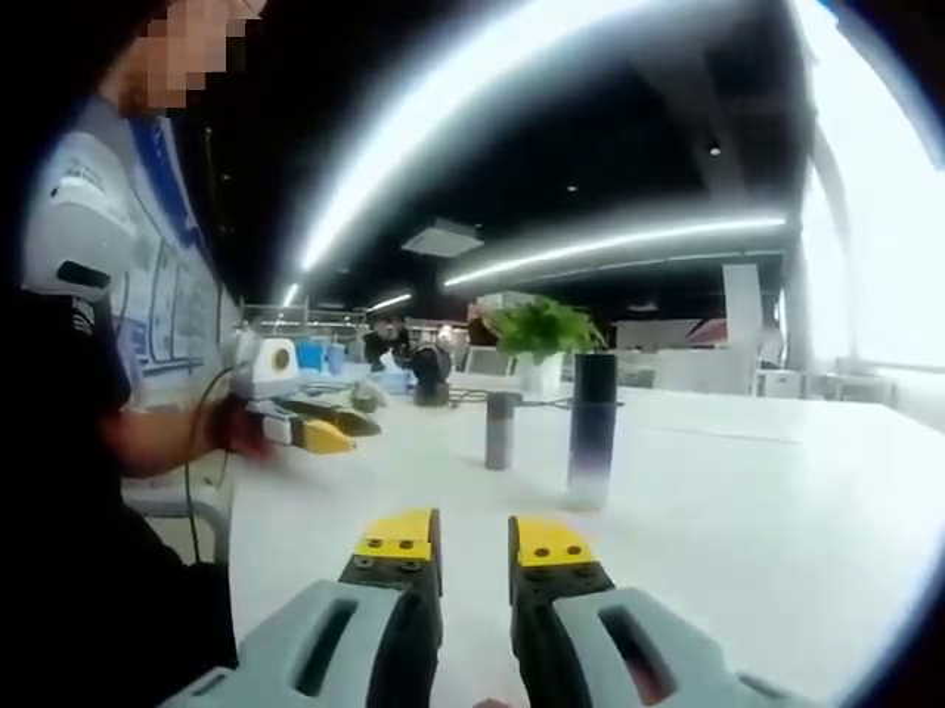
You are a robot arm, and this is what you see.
### Is the plant more than 40 centimetres wide, edge to edge?
[A] No
[B] Yes
A

### What is the length of the plant at its widest or tallest, whichever is longer?
[A] 20.0 centimetres
[B] 13.0 centimetres
[C] 30.9 centimetres
[D] 8.4 centimetres
C

### distance camera the plant
[A] 96.5 centimetres
[B] 211.9 centimetres
A

